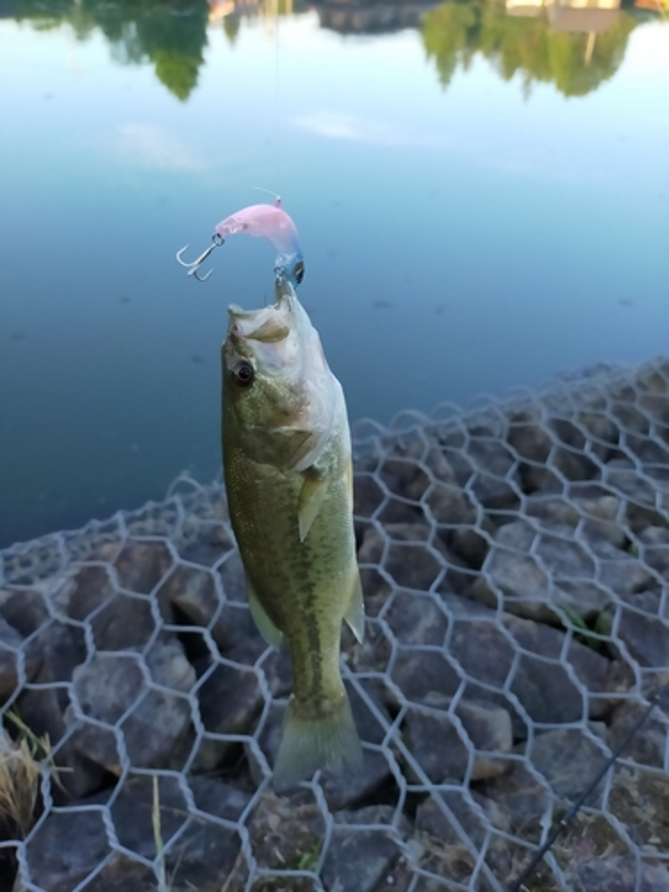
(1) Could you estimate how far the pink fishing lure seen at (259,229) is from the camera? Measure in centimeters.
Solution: 60.5 cm
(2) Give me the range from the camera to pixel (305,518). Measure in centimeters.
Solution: 62.7 cm
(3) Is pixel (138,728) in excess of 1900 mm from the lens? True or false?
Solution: false
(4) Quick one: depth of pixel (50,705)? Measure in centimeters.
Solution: 90.2 cm
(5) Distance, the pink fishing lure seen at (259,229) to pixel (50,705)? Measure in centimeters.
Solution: 45.7 cm
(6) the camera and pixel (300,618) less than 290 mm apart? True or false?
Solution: false
